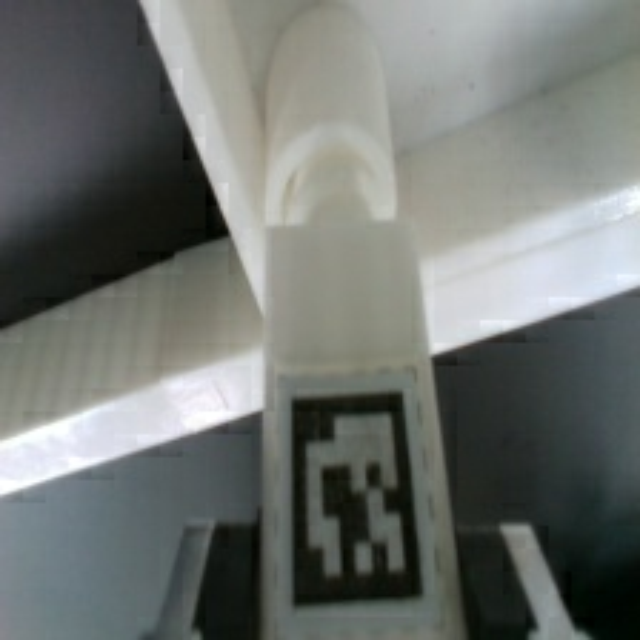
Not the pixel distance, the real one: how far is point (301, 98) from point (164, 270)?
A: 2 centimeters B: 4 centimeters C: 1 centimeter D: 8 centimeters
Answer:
D
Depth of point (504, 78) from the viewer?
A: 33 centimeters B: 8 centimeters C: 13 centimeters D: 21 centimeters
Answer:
C
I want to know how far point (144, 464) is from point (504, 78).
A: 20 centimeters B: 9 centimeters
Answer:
A
